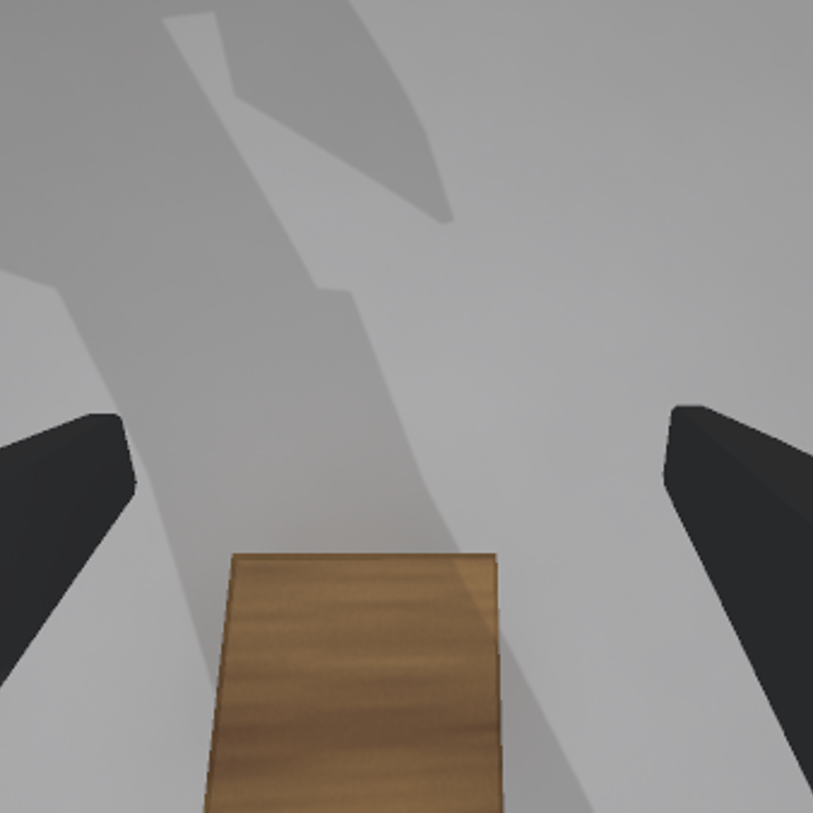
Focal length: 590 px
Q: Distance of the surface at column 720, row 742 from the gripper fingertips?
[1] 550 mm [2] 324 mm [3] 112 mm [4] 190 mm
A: [3] 112 mm
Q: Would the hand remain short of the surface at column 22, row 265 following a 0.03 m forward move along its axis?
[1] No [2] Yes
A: [2] Yes
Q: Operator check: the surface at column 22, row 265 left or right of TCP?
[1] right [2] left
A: [2] left
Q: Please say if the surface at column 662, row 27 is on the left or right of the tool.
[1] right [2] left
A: [1] right
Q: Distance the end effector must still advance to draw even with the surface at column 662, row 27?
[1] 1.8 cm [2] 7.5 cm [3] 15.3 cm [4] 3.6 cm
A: [3] 15.3 cm
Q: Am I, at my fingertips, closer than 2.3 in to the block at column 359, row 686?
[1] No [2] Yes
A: [2] Yes
